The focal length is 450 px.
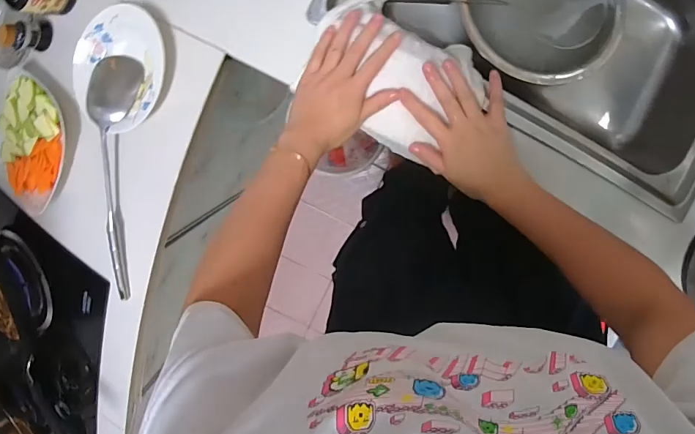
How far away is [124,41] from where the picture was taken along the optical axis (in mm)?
546

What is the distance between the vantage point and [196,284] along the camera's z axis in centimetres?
39.0

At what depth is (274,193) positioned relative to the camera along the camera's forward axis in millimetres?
425

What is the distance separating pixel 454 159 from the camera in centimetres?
49.8

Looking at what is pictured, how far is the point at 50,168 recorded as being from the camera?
59.0 cm

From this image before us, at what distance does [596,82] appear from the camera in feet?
2.424

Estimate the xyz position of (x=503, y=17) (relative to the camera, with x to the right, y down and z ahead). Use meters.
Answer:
(0.232, -0.307, 0.610)

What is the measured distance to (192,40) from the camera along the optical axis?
1.771ft

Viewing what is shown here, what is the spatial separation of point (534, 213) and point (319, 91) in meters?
0.271

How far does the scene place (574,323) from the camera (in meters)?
0.446

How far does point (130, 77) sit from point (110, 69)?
0.035 meters

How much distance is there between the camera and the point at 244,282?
0.382 meters

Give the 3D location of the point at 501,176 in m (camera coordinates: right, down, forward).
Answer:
(0.162, -0.042, 0.453)

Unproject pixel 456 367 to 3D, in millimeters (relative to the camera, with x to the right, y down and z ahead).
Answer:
(71, 104, 289)
